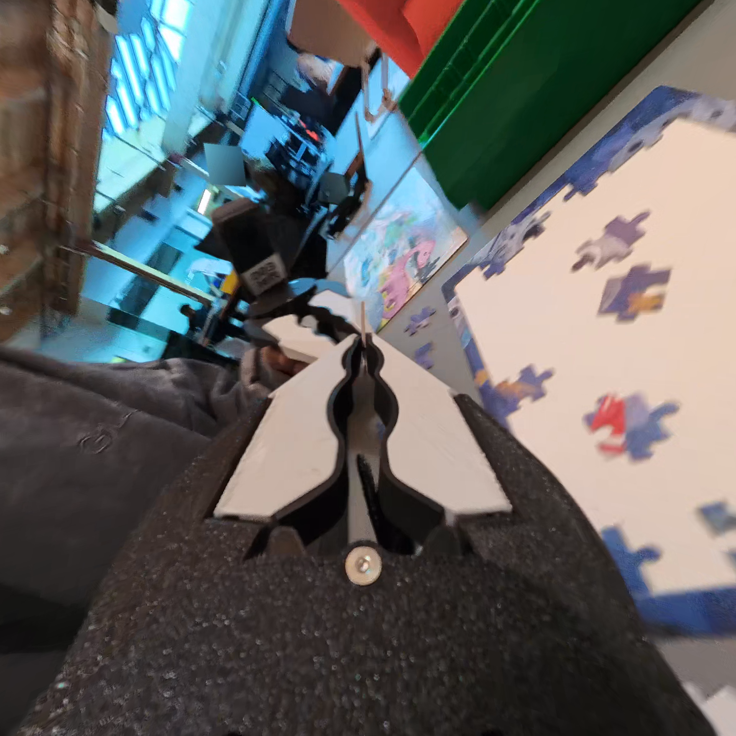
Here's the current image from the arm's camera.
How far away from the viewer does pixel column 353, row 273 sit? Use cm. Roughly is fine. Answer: Around 59 centimeters.
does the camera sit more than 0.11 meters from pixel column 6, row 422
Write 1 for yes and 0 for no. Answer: 1
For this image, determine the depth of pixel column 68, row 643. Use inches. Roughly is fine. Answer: Around 9 inches.
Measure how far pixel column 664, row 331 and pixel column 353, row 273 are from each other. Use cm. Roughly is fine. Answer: Around 49 centimeters.
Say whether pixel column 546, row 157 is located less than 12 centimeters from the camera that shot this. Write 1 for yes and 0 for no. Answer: 0
